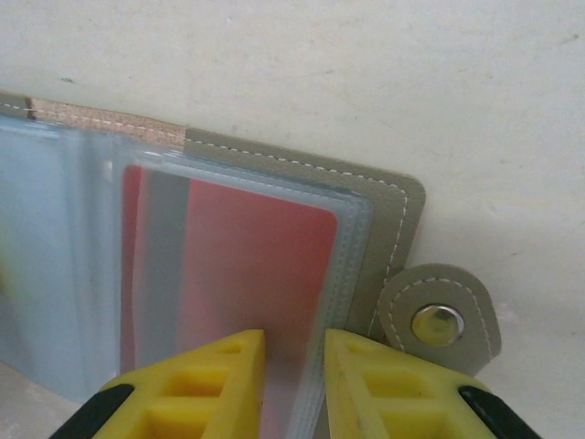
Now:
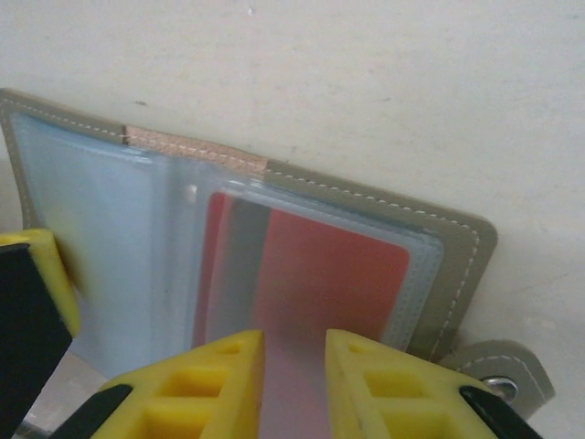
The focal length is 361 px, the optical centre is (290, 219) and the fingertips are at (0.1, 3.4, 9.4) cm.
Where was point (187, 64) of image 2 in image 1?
[116, 35]
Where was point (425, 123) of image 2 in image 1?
[369, 96]
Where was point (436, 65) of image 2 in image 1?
[379, 34]
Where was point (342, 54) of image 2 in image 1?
[281, 23]
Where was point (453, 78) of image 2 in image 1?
[397, 48]
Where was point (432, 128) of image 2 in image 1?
[377, 102]
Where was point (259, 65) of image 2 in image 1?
[194, 36]
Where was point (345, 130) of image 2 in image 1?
[287, 106]
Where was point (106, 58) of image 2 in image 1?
[25, 28]
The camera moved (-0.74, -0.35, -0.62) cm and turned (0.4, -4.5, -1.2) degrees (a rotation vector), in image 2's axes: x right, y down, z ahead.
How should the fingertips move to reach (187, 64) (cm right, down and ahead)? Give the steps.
In image 1: (116, 35)
Lens distortion: small
Corrected for the turn = (116, 35) rotated by (-0.4, 4.5, 1.2) degrees = (154, 41)
Parallax in x = 154 - 187 = -33 px
Pixels from centre = 154 - 290 = -136 px
Depth = (focal length * move right - pixels from centre * move ahead) / parallax = (361 * (-0.74) - (-136) * (-0.62)) / (-33) = (-267.14 - 84.32) / (-33) = -351.46 / (-33) = 10.7 cm
Right of the camera = (x - centre x) * depth / focal length = (187 - 290) * 10.7 / 361 = -3.1 cm
Down from the camera = (y - centre y) * depth / focal length = (64 - 219) * 10.7 / 361 = -4.6 cm
From the fingertips = (right, down, depth) - fingertips = (-3.1, -4.6, 10.7) - (0.1, 3.4, 9.4) = (-3.2, -8.0, 1.3) cm
If I closed now, would that point be between the fingertips? no
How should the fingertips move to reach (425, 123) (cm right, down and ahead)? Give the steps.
In image 1: (369, 96)
Lens distortion: small
Corrected for the turn = (369, 96) rotated by (-0.4, 4.5, 1.2) degrees = (402, 98)
Parallax in y = 98 - 123 = -25 px
Pixels from centre = 98 - 219 = -121 px
Depth = (focal length * move down - pixels from centre * move ahead) / parallax = (361 * (-0.35) - (-121) * (-0.62)) / (-25) = (-126.35 - 75.02) / (-25) = -201.37 / (-25) = 8.1 cm
Right of the camera = (x - centre x) * depth / focal length = (425 - 290) * 8.1 / 361 = 3.0 cm
Down from the camera = (y - centre y) * depth / focal length = (123 - 219) * 8.1 / 361 = -2.2 cm
From the fingertips = (right, down, depth) - fingertips = (3.0, -2.2, 8.1) - (0.1, 3.4, 9.4) = (2.9, -5.6, -1.3) cm
If I closed now, would that point be between the fingertips? no
